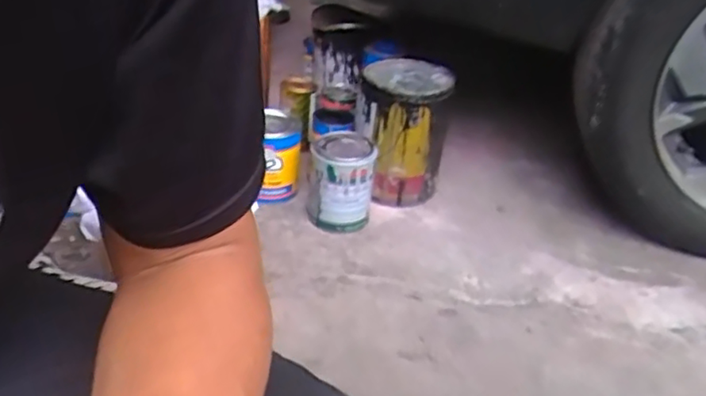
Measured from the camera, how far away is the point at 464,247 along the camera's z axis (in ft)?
3.331

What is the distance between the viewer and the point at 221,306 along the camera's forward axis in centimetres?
32.1

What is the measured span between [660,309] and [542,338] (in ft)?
0.648

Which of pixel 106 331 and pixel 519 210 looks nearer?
pixel 106 331

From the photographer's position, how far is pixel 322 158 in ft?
3.253

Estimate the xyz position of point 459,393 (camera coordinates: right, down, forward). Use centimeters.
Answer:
(13.2, 24.2, 78.7)

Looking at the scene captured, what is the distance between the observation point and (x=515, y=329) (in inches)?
35.49

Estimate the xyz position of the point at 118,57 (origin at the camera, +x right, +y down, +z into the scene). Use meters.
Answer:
(-0.093, -0.056, 0.251)

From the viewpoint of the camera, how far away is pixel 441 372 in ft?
2.684

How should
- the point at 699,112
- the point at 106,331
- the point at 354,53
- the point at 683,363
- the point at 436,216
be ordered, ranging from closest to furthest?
the point at 106,331
the point at 683,363
the point at 699,112
the point at 436,216
the point at 354,53

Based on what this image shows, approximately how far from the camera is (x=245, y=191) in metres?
0.342

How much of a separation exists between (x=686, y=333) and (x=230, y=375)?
799mm

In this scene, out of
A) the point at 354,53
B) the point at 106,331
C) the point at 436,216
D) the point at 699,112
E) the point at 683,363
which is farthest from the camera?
the point at 354,53

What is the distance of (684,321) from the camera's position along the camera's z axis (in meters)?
0.904

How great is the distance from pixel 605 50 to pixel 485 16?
0.190 metres

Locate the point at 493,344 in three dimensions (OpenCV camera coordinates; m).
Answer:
(0.192, 0.201, 0.868)

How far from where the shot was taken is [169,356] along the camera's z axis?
292 mm

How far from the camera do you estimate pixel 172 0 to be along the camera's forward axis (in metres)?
0.247

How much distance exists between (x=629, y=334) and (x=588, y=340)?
6.4 cm

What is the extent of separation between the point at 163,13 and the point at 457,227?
861 mm

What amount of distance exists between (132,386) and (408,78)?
2.816 ft

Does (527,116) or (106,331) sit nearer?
(106,331)

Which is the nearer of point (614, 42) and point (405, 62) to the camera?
point (614, 42)
